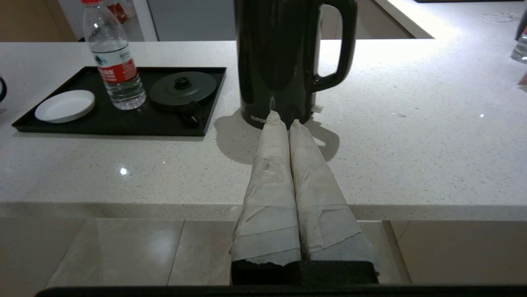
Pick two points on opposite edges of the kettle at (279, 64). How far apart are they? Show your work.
Real size ≈ 17.4 cm
Edge pixels: (237, 64), (351, 64)
Size in pixels = 351 − 237 = 114 px
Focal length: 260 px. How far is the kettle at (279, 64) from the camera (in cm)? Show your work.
Distance = focal length × real size / size in pixels = 260 × 17.4 / 114 = 39.7 cm
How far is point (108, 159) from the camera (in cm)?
42.2
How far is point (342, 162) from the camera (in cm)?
40.5
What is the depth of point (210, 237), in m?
1.22
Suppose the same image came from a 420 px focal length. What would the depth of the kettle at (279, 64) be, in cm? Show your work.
Distance = focal length × real size / size in pixels = 420 × 17.4 / 114 = 64.1 cm
